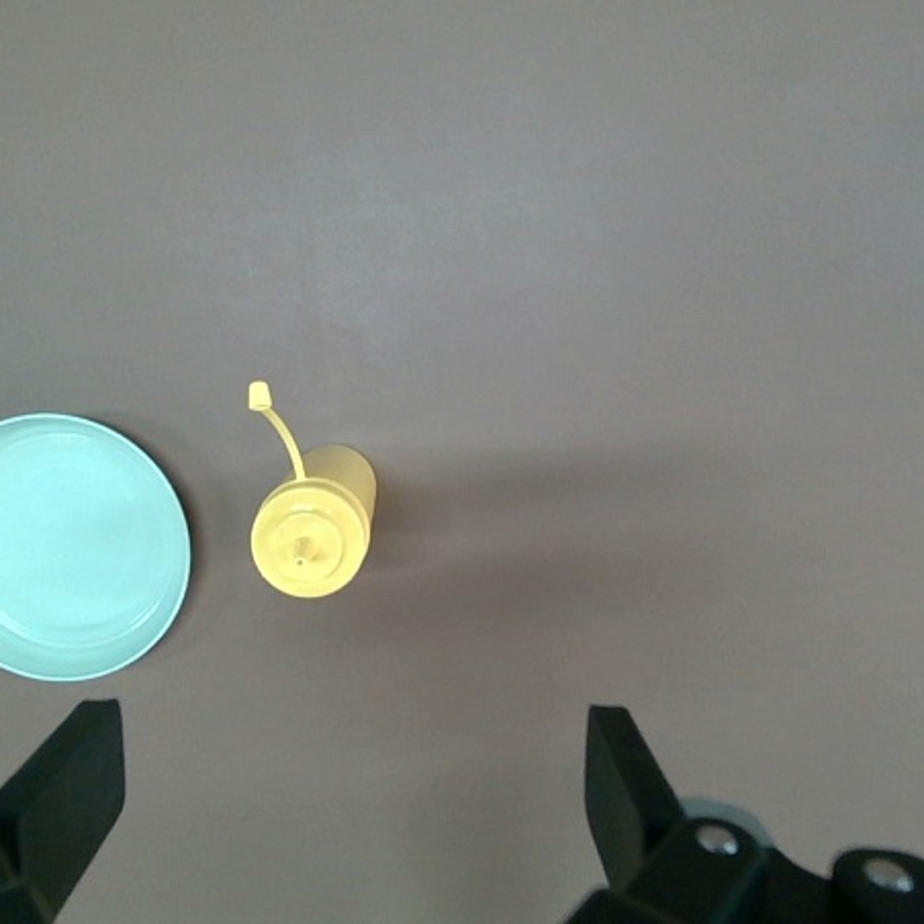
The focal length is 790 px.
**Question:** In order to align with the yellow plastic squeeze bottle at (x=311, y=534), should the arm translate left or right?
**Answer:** left

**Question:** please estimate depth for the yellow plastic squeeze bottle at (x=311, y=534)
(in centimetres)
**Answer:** 41.0 centimetres

